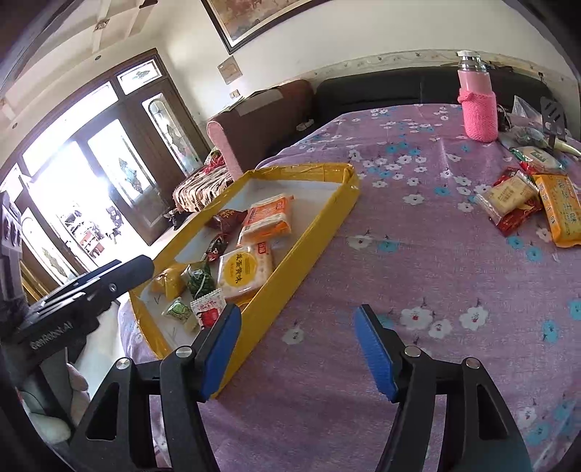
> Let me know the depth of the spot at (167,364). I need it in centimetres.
6.2cm.
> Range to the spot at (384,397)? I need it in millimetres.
120mm.
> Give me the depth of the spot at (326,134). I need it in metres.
0.534m.
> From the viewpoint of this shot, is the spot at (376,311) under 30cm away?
Yep.
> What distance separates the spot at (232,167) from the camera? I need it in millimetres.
1407mm.
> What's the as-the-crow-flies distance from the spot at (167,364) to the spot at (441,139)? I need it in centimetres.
45.5cm.
